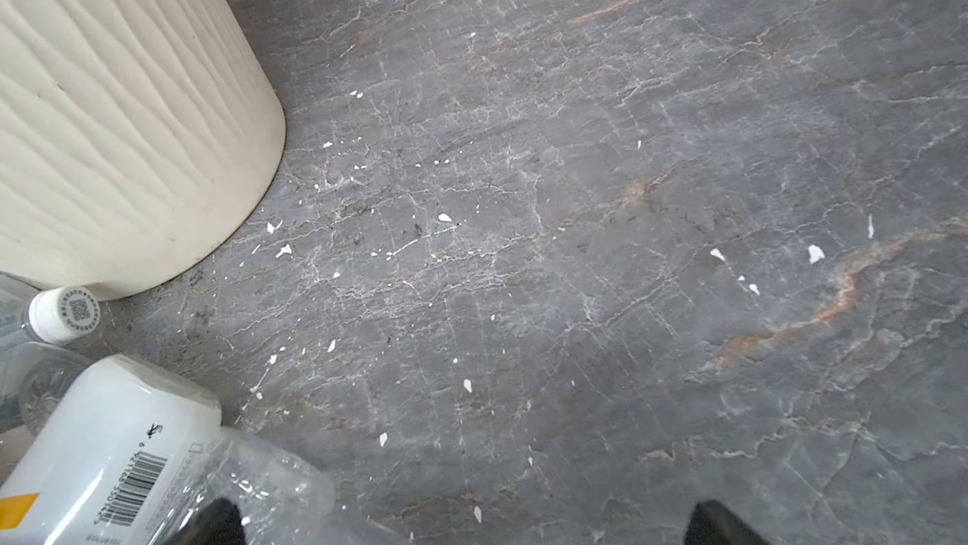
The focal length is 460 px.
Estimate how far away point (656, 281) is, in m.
0.250
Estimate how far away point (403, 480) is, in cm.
22.4
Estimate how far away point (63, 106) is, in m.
0.215
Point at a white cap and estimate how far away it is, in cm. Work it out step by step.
Pixel: (64, 316)
Endpoints: (59, 288), (69, 341)
Apparent size = sqrt((69 - 59)^2 + (341 - 288)^2) = 54 px
Actual size ≈ 3.0 cm
Distance = focal length * actual size / apparent size = 460 * 3.0 / 54 = 25.6 cm
